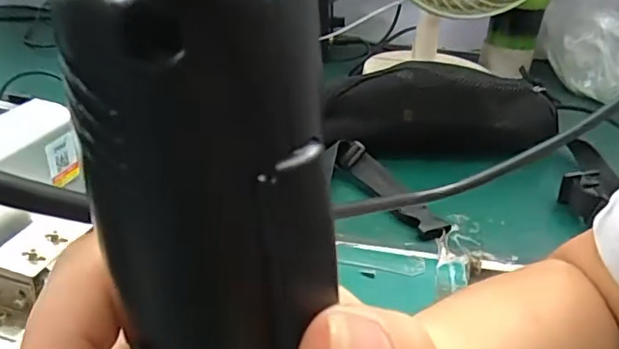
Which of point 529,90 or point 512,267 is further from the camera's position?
point 529,90

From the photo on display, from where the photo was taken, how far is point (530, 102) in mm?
587

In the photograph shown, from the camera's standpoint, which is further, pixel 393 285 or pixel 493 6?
pixel 493 6

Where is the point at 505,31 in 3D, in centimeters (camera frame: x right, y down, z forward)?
(30.2, -22.0, 81.0)

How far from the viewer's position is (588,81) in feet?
2.489

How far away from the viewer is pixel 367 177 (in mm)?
518

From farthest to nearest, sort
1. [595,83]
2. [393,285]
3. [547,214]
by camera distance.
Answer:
[595,83], [547,214], [393,285]

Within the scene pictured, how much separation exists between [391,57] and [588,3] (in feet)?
1.051

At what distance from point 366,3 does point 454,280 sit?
694mm

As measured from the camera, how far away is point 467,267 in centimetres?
41.5

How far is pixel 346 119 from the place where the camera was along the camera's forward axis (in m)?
0.563

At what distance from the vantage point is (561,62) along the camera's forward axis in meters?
0.803

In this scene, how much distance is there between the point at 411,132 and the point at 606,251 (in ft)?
1.007

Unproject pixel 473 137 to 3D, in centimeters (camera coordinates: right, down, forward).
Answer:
(18.2, -4.1, 58.3)

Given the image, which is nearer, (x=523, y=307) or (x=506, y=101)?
(x=523, y=307)

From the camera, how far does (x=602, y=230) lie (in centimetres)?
28.3

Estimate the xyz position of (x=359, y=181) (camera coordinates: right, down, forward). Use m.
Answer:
(0.049, 0.006, 0.516)

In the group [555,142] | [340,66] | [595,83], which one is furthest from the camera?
[340,66]

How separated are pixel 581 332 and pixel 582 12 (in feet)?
2.373

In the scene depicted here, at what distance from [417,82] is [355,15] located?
0.489 meters

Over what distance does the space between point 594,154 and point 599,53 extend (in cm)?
29.3

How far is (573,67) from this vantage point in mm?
787

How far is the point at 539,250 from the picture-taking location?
0.436 m
